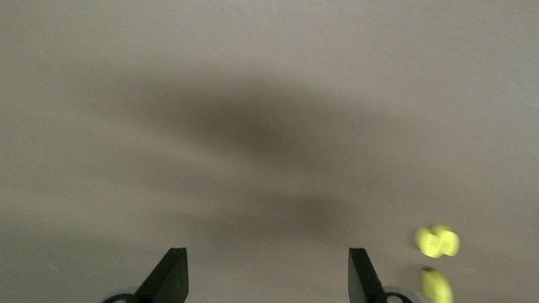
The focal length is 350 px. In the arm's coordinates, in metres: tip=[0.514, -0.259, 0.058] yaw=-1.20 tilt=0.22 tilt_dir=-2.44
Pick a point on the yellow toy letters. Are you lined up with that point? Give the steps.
Yellow toy letters: pixel (437, 241)
Spot straight below the gripper: (265, 195)
Offset right in the picture ≈ 0.116 m
Offset up in the picture ≈ -0.040 m
Picture right, in the arm's axes = (cos(yaw), sin(yaw)) = (cos(-1.20), sin(-1.20)) = (0.362, -0.932)
Picture up, in the arm's axes = (-sin(yaw), cos(yaw)) = (0.932, 0.362)
Move = offset right · picture right + offset up · picture up = 0.116 · (0.362, -0.932) + (-0.040) · (0.932, 0.362) = (0.005, -0.123) m
Target = tip + move = (0.514, -0.259) + (0.005, -0.123) = (0.519, -0.382) m
Length of the move = √(0.005² + (-0.123)²) = 0.123 m
Lined up (within 0.02 m)? 0.123 ≥ 0.02, so no
